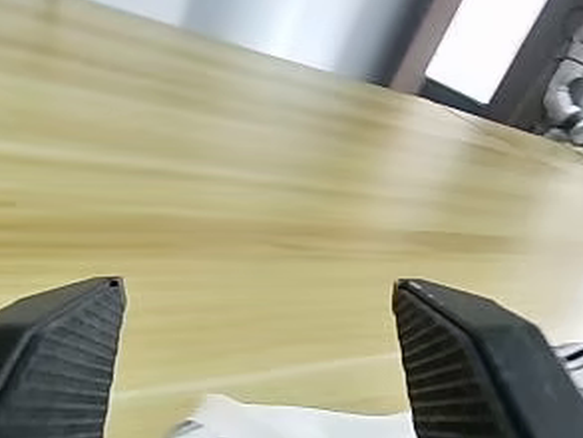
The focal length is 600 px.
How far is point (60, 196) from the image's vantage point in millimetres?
312

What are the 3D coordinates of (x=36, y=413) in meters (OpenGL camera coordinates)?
(-0.029, -0.022, -0.067)

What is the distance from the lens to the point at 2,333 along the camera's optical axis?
0.070 m

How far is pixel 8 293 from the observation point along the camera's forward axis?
0.753ft

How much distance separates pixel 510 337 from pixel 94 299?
0.058m

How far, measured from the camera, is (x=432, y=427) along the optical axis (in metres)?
0.080

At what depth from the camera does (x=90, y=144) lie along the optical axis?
1.270ft

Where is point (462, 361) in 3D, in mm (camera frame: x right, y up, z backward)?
(20, -17, -70)

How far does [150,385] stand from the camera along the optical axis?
0.702ft

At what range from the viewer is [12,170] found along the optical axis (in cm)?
31.6

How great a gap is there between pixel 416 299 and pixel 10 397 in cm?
5.6

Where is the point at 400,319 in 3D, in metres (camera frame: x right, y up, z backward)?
(0.018, -0.017, -0.098)

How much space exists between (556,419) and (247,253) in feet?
0.945

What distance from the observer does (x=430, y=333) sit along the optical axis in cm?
8.2

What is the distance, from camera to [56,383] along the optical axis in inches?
2.86
